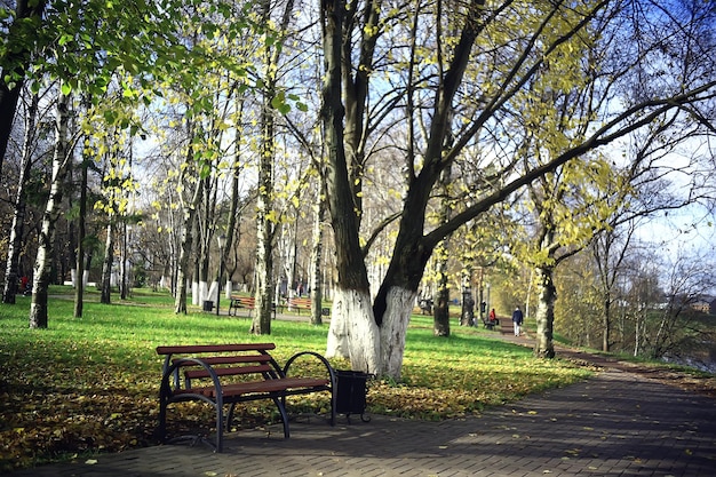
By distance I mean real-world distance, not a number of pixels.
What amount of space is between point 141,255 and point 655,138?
53.3 metres

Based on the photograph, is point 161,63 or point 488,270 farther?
point 488,270

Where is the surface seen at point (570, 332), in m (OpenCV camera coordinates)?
(13.65, 6.04, 40.94)

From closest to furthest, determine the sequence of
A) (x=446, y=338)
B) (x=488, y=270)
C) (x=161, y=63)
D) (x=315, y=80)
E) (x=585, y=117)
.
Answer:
1. (x=161, y=63)
2. (x=315, y=80)
3. (x=585, y=117)
4. (x=446, y=338)
5. (x=488, y=270)

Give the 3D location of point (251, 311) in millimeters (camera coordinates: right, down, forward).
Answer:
(-5727, 3920, 34062)

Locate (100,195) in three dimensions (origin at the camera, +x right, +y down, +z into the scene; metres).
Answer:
(-9.60, -1.62, 23.69)

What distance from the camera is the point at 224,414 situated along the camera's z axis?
7566mm

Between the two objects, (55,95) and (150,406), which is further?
(55,95)

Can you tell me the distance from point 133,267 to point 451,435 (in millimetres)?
50453

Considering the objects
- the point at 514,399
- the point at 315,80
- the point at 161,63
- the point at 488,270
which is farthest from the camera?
the point at 488,270

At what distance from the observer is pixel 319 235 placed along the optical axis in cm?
2147

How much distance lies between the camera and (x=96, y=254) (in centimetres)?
4650

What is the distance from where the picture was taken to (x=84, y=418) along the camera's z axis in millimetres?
6578

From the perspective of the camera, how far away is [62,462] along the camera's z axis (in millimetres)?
5086

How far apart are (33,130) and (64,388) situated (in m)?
17.9

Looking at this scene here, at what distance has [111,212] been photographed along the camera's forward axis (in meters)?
11.5

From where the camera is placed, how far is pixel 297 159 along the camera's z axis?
1589cm

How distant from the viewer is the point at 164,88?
1091cm

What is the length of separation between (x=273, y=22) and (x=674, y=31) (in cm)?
826

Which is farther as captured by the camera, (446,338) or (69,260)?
(69,260)

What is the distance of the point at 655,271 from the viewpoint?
108 feet

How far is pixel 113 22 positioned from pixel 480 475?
624cm

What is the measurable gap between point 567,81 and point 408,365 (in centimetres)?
680
